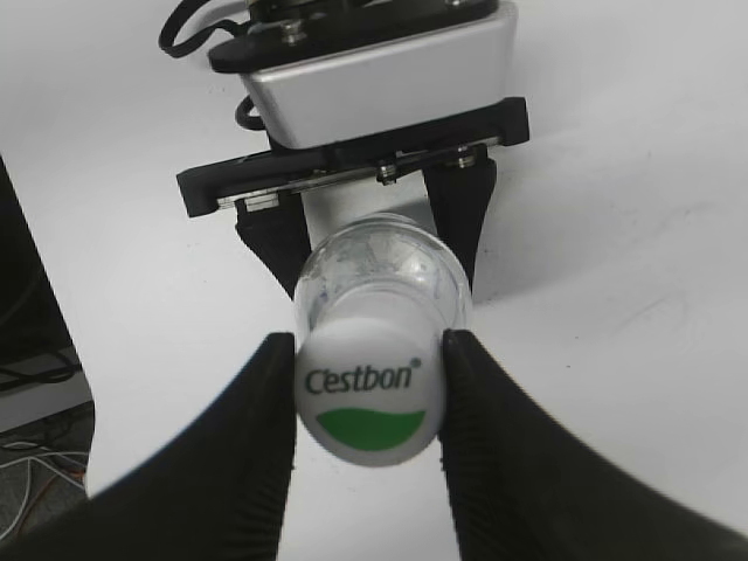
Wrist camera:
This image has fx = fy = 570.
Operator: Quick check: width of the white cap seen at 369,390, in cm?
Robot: 2.8 centimetres
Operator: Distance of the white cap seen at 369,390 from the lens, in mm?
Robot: 106 millimetres
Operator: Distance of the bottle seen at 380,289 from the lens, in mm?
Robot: 121 millimetres
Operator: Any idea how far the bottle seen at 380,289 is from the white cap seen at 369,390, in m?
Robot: 0.023 metres
